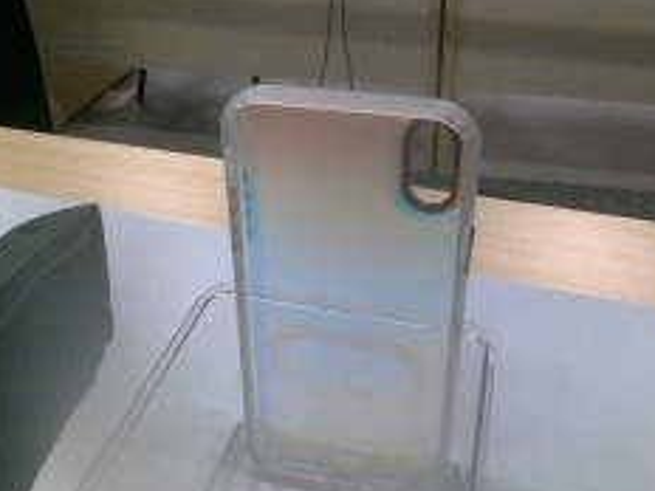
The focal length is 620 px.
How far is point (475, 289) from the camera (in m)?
0.314
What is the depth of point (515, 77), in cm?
141.6
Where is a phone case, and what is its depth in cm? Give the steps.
Position in the image: (354, 241)
Endpoints: (234, 281), (462, 302)
Span in pixels = √((462 - 234)² + (302 - 281)²) = 229 px
Actual span ≈ 7.5 cm
Distance = focal length · actual span / span in pixels = 620 · 7.5 / 229 = 20.3 cm
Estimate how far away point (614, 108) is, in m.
1.894
